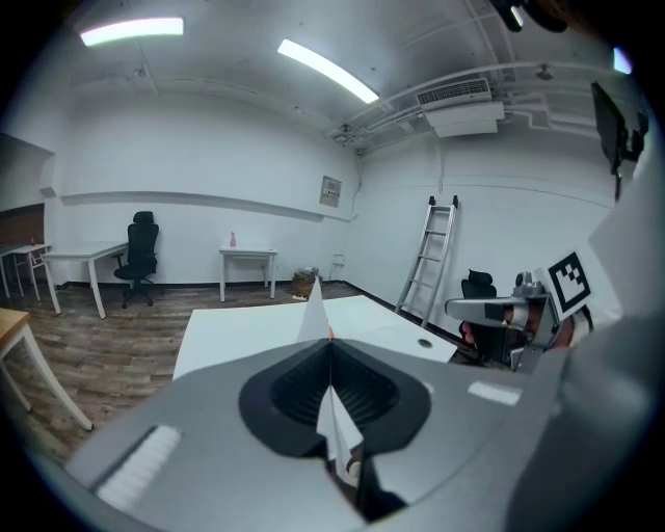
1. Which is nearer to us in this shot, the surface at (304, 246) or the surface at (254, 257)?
Between the surface at (304, 246) and the surface at (254, 257), the one more in the foreground is the surface at (254, 257).
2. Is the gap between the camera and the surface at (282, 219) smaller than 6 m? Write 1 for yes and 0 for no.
1
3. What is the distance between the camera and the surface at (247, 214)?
The range from the camera to the surface at (247, 214) is 2.02 m.
